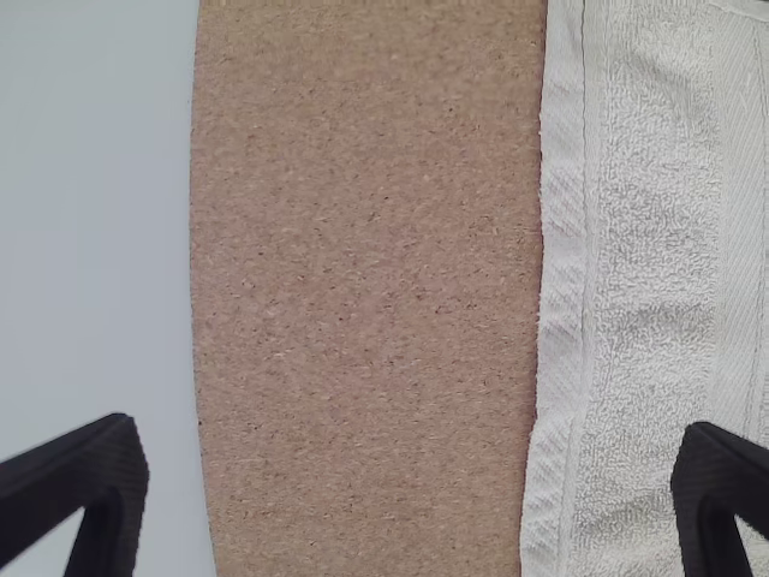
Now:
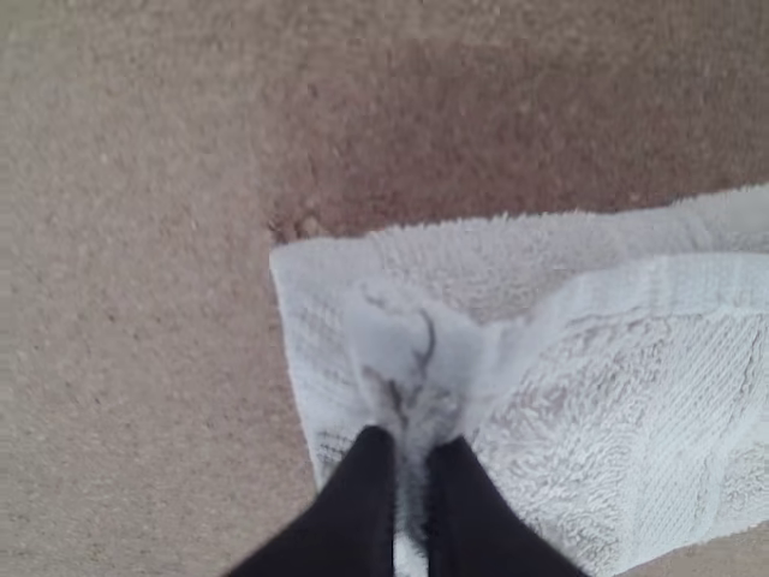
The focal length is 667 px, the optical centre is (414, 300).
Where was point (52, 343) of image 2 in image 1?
[357, 315]
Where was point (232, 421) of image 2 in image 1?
[502, 380]
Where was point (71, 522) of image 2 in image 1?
[334, 476]
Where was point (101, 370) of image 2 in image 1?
[400, 338]
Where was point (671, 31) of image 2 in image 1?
out of view
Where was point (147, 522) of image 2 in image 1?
[411, 470]
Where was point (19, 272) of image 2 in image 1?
[334, 256]
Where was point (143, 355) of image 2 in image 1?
[440, 326]
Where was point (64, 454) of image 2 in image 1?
[346, 412]
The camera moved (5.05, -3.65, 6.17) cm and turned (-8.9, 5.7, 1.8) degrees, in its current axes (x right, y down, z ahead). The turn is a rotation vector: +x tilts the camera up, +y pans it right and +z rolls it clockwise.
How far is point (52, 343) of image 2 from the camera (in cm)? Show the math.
Match in image 1: (357, 315)
Lens distortion: too large to triangulate
Depth: about 13.9 cm
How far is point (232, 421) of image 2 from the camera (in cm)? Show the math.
Match in image 1: (502, 380)
Lens distortion: too large to triangulate
Depth: about 15.0 cm
